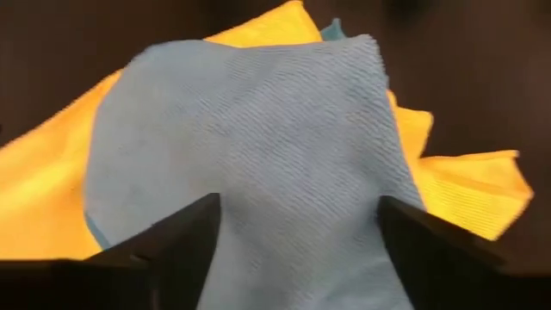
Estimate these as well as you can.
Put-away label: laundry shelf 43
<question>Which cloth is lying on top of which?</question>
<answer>The grey-blue cloth is lying on top of the yellow cloth.</answer>
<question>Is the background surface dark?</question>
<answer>Yes, it is dark.</answer>
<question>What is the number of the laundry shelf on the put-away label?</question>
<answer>43</answer>
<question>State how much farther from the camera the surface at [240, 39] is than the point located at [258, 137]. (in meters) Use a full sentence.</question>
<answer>Along the optical axis, the surface at [240, 39] lies beyond the point located at [258, 137] by 0.086 meters.</answer>
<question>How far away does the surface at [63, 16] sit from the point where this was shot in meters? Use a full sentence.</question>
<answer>Seen from the camera, the surface at [63, 16] lies at a depth of 0.197 meters.</answer>
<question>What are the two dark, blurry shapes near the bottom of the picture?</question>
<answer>The gripper's fingers</answer>
